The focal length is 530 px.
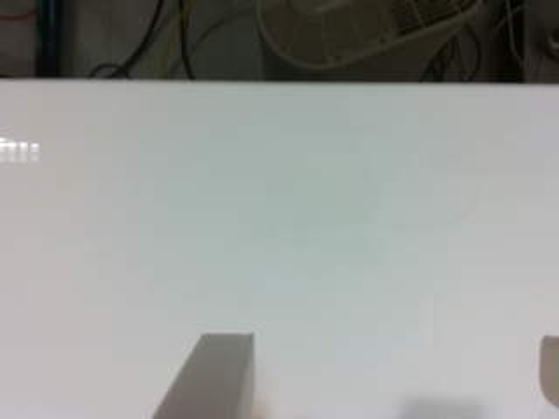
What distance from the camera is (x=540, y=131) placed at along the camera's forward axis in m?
0.385

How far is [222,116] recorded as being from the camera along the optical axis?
38.3 cm

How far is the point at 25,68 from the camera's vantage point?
1.508 metres

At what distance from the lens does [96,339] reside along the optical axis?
0.365m

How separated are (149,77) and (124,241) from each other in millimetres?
1231

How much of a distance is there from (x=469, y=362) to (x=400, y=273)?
0.242ft

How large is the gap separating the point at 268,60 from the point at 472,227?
824 mm

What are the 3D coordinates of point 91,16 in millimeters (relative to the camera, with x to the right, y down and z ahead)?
(-531, -540, 1518)

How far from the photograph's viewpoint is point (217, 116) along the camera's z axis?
1.257ft

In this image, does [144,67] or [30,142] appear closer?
[30,142]

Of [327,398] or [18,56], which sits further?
[18,56]

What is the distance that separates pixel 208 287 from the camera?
364 mm

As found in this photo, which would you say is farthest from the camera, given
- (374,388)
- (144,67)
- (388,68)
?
(144,67)

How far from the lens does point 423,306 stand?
36.2 centimetres

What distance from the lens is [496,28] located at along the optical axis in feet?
4.862

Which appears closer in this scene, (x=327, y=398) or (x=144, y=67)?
(x=327, y=398)

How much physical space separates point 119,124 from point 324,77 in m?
0.729

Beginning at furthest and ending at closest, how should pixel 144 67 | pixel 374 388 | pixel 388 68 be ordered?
pixel 144 67 → pixel 388 68 → pixel 374 388

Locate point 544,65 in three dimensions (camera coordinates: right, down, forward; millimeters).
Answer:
(733, -400, 1505)

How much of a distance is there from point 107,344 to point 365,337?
0.175m

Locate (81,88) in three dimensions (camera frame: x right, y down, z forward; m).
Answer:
(-0.141, -0.085, 0.382)

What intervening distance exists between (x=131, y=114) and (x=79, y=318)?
5.74 inches

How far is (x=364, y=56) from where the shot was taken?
100.9 cm
